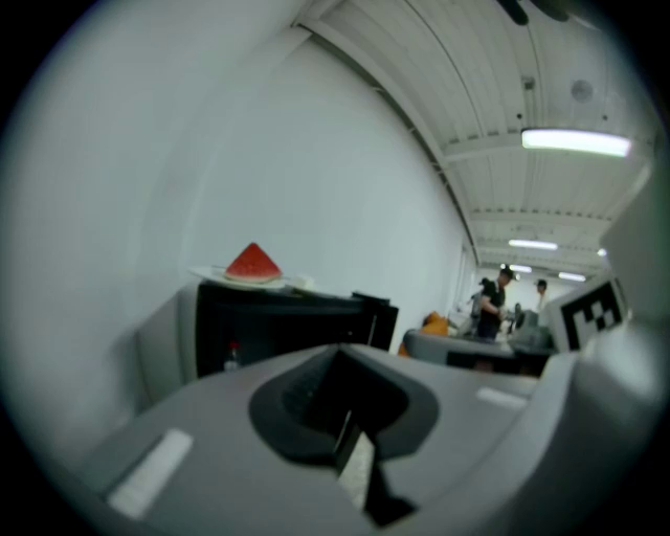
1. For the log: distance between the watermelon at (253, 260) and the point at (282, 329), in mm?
404 mm.
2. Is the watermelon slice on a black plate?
No, the plate is white.
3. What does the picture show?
A fisheye view from a gripper shows a wedge of watermelon on top of a black and white unit by a wall, with people further back in a room lit by ceiling lights.
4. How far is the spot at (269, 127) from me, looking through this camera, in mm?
511 mm.
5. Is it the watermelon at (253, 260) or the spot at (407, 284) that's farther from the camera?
The spot at (407, 284).
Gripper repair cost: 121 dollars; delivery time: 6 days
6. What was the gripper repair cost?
The gripper repair cost was 121 dollars.
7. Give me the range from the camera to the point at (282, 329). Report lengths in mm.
552 mm.
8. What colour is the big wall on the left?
The wall is white.
